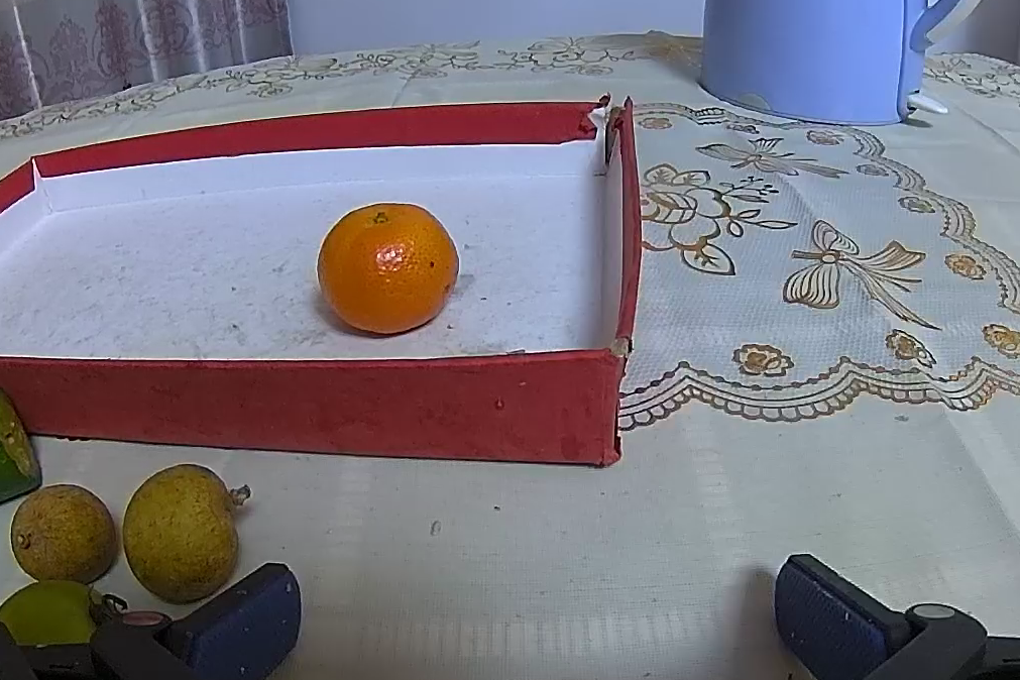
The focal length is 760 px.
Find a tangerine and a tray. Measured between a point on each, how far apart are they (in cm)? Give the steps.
Tangerine: pixel (387, 269), depth ≈ 21.3 cm
Tray: pixel (224, 406), depth ≈ 17.6 cm
Difference in the image plane ≈ 5.2 cm
Depth difference = 21.3 - 17.6 = 3.7 cm
Straight-line distance = sqrt(difference in the image plane^2 + depth difference^2) = sqrt(5.2^2 + 3.7^2) = 6.4 cm
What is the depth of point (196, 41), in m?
1.074
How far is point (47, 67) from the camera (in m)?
0.810
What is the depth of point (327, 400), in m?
0.172
